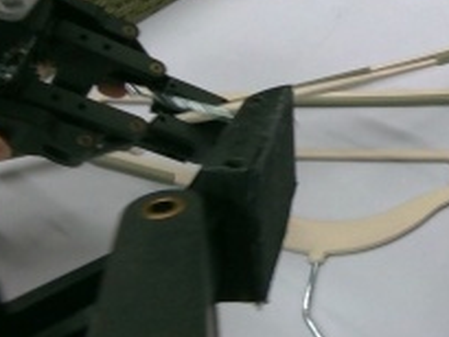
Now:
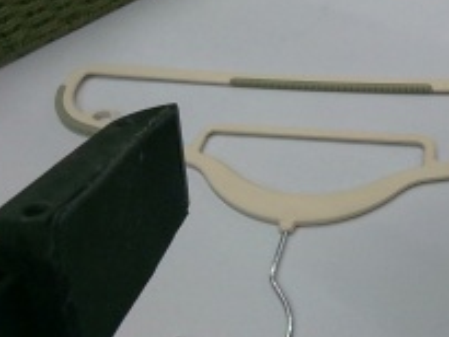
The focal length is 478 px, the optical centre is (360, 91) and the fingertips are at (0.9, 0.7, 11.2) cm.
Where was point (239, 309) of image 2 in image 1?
out of view
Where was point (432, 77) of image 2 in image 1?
out of view
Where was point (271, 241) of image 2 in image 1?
[302, 274]
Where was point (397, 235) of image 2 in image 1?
[433, 261]
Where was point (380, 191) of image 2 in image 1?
[411, 213]
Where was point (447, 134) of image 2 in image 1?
out of view
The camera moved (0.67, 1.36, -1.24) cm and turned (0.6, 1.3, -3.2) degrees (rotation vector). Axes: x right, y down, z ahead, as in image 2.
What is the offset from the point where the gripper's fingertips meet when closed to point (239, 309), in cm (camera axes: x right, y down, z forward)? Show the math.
Same point in image 1: out of view, so can't triangulate
Depth by eye ~ 22.3 cm
Right of the camera = (x - centre x) * depth / focal length = (239 - 360) * 22.3 / 478 = -5.6 cm
Down from the camera = (y - centre y) * depth / focal length = (309 - 91) * 22.3 / 478 = 10.2 cm
Offset = (right, down, depth) - fingertips = (-5.6, 10.2, 22.3) - (0.9, 0.7, 11.2) = (-6.5, 9.5, 11.1) cm
Would the fingertips close on that exact spot? no
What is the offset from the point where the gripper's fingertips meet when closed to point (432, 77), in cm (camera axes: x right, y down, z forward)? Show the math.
Same point in image 1: out of view, so can't triangulate
Depth by eye ~ 34.5 cm
Right of the camera = (x - centre x) * depth / focal length = (432 - 360) * 34.5 / 478 = 5.2 cm
Down from the camera = (y - centre y) * depth / focal length = (77 - 91) * 34.5 / 478 = -1.0 cm
Offset = (right, down, depth) - fingertips = (5.2, -1.0, 34.5) - (0.9, 0.7, 11.2) = (4.3, -1.7, 23.3) cm
Would the fingertips close on that exact spot? no
